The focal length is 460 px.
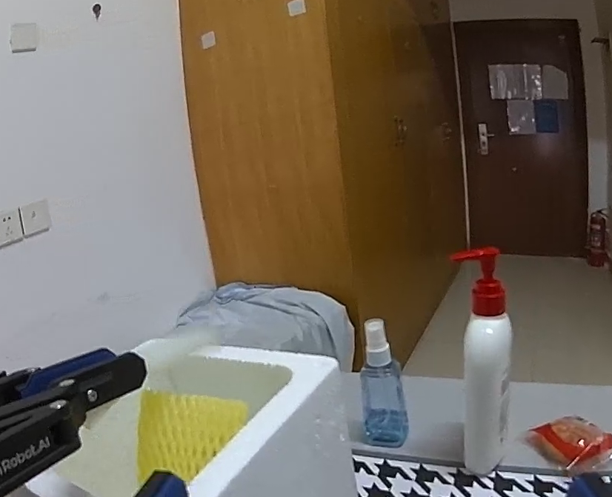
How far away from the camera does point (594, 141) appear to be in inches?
120.95

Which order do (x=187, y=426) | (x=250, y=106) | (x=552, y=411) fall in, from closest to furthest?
(x=187, y=426) < (x=552, y=411) < (x=250, y=106)

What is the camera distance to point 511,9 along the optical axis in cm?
313.0

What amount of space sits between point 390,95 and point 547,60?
2145 mm

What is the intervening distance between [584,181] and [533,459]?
357.4 cm

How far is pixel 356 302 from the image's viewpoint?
1551 mm

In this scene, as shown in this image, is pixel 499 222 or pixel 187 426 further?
pixel 499 222

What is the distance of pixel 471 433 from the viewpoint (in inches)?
13.42

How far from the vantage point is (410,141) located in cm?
217.3

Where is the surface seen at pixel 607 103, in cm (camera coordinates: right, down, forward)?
(222.9, -126.5, 283.8)

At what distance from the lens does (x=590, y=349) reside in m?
1.879

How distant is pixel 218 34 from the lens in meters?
1.512

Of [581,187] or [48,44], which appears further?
[581,187]

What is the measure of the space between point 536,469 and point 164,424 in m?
0.318

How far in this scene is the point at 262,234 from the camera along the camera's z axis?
5.366ft

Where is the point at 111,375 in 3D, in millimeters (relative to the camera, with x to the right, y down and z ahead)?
(-91, 54, 190)

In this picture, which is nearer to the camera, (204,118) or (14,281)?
(14,281)

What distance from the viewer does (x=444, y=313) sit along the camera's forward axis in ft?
8.520

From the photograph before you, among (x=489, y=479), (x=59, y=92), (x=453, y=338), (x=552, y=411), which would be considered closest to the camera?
(x=489, y=479)

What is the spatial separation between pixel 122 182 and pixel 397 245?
116.6 cm

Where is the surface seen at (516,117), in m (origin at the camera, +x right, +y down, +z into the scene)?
(1.646, -1.147, 3.341)

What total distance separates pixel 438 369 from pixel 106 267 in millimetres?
1474

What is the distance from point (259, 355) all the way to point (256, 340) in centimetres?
105.4
